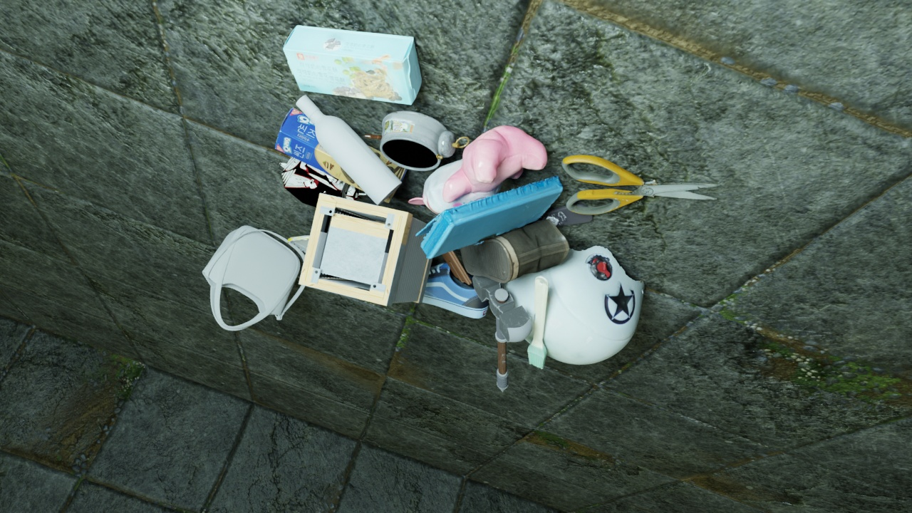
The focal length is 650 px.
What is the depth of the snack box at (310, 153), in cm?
105.6
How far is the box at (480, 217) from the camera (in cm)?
95.0
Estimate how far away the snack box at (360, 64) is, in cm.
87.2
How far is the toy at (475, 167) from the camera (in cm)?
96.2
